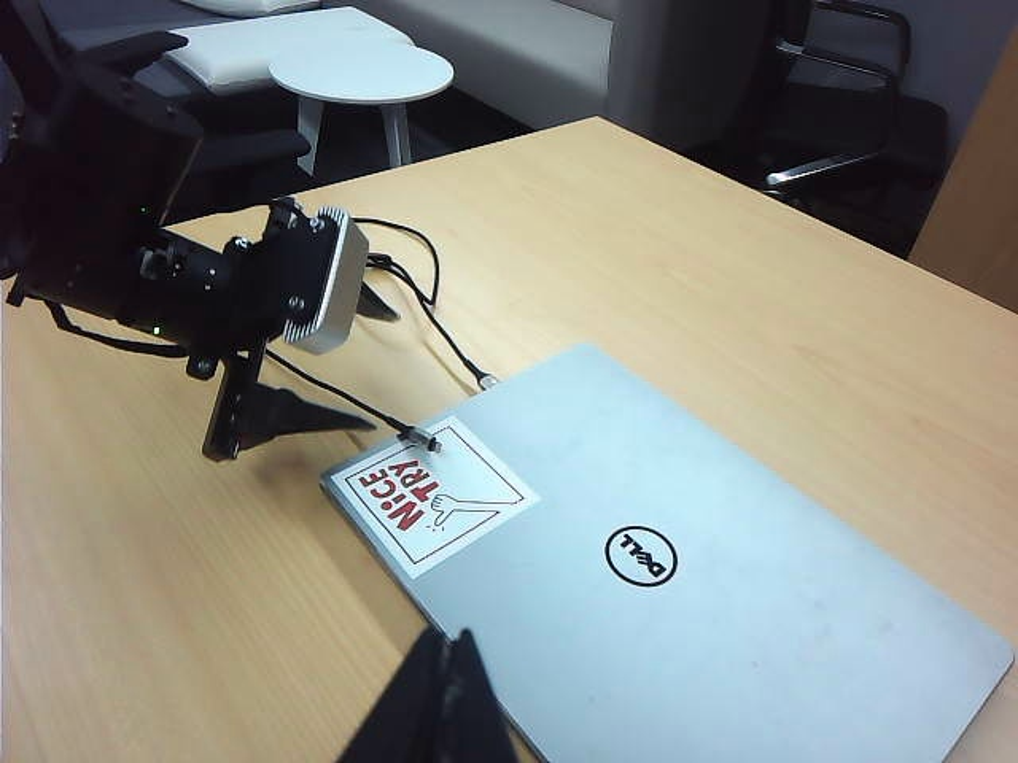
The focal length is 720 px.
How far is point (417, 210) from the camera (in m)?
0.737
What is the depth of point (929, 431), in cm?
53.0
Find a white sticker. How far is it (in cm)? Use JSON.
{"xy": [430, 504], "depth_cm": 42.0}
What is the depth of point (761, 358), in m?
0.585
